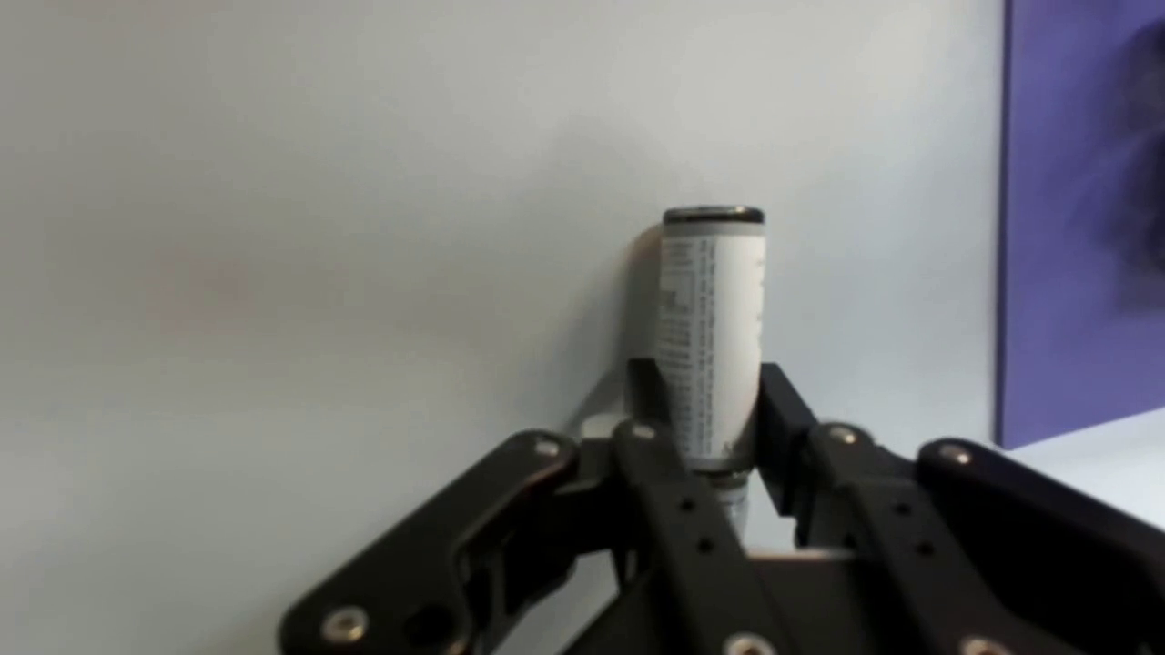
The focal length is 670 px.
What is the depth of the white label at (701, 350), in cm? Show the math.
Real size ≈ 2.3 cm
Opposite edges: (657, 349), (760, 353)
Size in pixels = √((760 - 657)² + (353 - 349)²) = 103 px
Depth = focal length × real size / size in pixels = 670 × 2.3 / 103 = 15.0 cm
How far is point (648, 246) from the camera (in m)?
0.17
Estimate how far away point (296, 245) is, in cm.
15.1
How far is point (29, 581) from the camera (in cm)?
16.5
